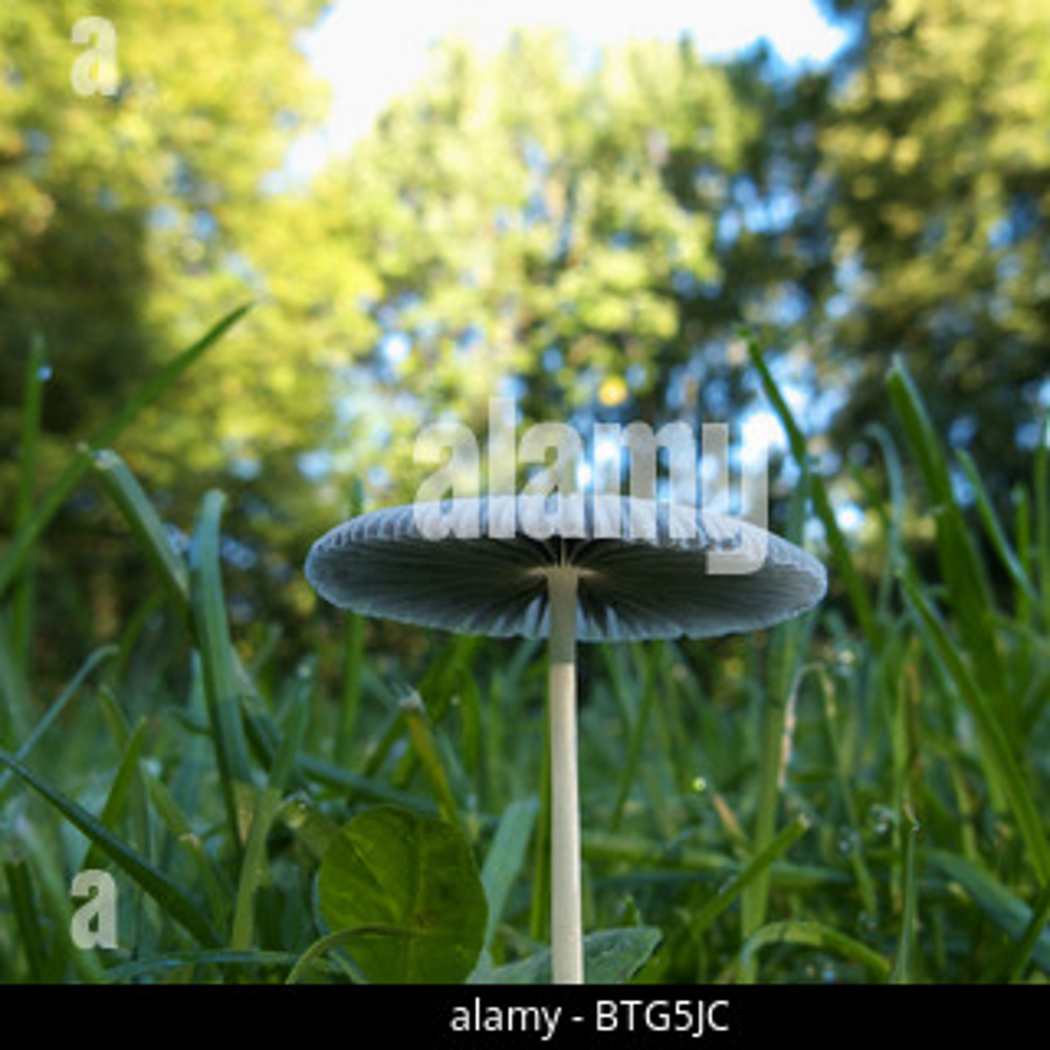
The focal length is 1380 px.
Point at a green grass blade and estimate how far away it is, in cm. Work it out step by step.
Position in the image: (218, 657)
Opposite edges: (205, 497), (237, 844)
Span in pixels = sqrt((237 - 205)^2 + (844 - 497)^2) = 348 px
Physical span ≈ 2.3 cm
Depth = focal length * physical span / span in pixels = 1380 * 2.3 / 348 = 9.1 cm
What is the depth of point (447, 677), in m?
0.102
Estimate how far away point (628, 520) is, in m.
0.060
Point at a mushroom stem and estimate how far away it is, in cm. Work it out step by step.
Position in the image: (566, 785)
Opposite edges: (562, 569), (566, 982)
Span in pixels = sqrt((566 - 562)^2 + (982 - 569)^2) = 413 px
Physical span ≈ 1.9 cm
Depth = focal length * physical span / span in pixels = 1380 * 1.9 / 413 = 6.3 cm
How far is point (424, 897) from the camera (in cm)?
7.1
